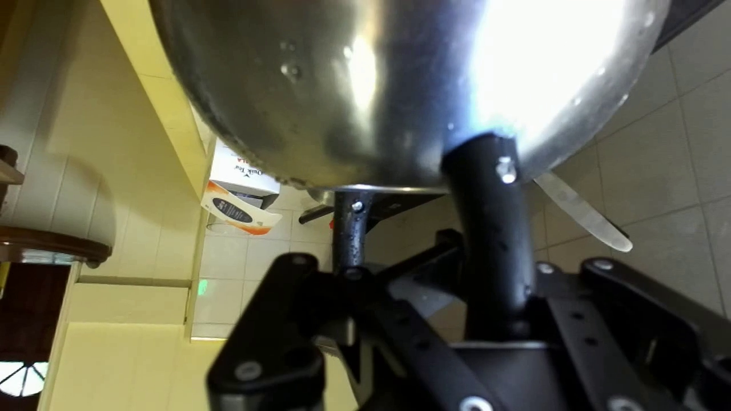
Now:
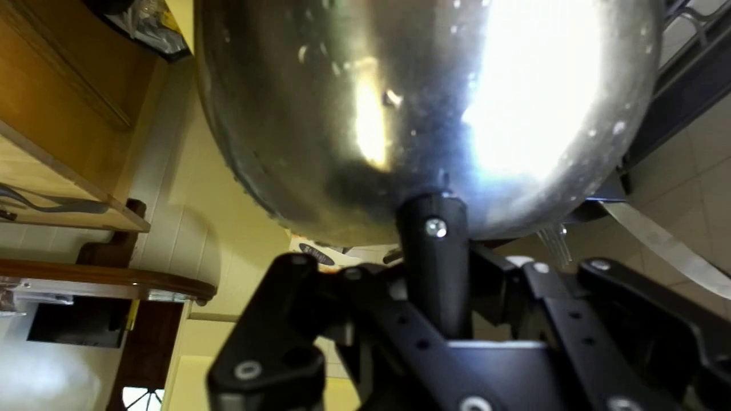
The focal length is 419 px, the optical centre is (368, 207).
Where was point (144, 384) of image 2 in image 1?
[18, 357]
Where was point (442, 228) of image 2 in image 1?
moved
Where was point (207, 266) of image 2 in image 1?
[98, 224]
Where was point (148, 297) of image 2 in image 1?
[22, 258]
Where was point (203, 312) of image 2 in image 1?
[95, 275]
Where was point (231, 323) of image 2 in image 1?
[129, 286]
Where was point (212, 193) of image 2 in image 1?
[103, 143]
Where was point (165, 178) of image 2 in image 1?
[42, 122]
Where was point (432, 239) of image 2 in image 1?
moved
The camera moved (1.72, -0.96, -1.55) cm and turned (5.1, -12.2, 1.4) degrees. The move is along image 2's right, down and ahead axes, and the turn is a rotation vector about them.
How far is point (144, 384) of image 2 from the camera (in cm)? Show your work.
Same point in image 1: (18, 357)
Lens distortion: small
With the camera's turn undone = (18, 357) rotated by (-5.1, 12.2, -1.4) degrees = (143, 383)
Parallax in x = 143 - 144 = -1 px, too small to triangulate
Depth by eye ≈ 406.2 cm
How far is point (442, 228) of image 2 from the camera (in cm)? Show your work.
Same point in image 1: it moved, so can't triangulate
Depth by eye ≈ 12.8 cm
